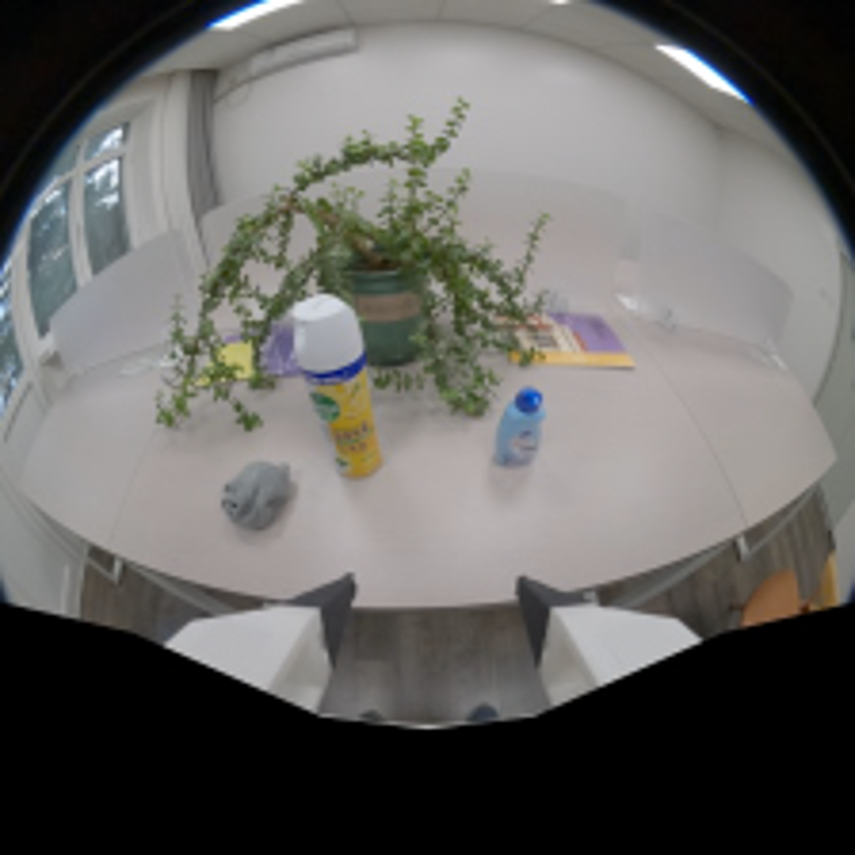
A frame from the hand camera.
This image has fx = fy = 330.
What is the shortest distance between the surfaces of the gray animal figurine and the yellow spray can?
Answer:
5.6 cm
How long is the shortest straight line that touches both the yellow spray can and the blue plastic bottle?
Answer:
13.4 cm
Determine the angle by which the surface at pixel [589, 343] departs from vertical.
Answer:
88 degrees
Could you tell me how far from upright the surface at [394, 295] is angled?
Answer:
6 degrees
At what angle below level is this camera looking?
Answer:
47 degrees
